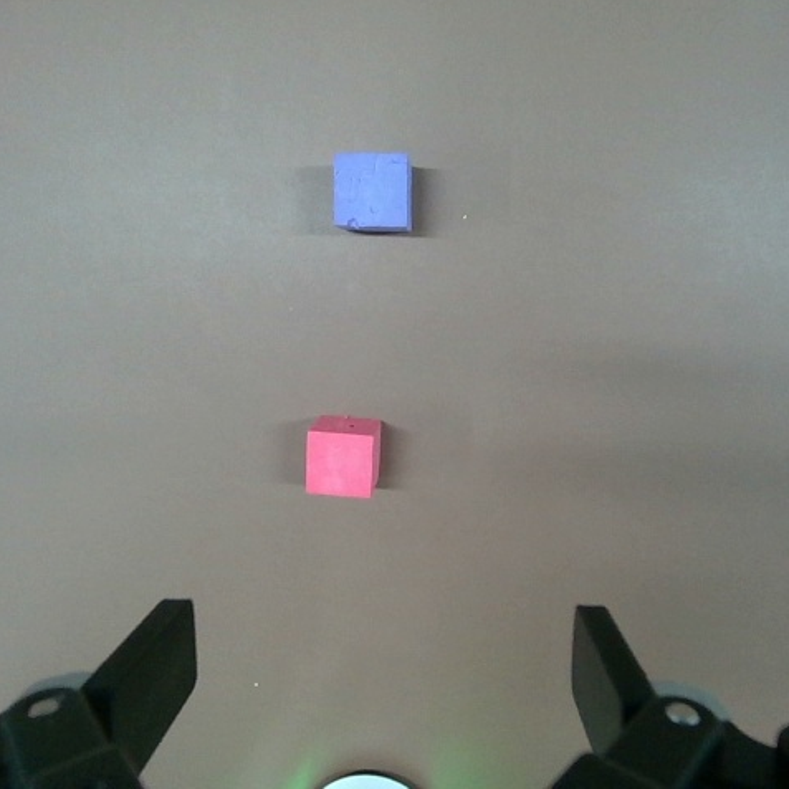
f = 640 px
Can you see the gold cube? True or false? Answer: False
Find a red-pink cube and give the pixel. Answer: (343, 457)
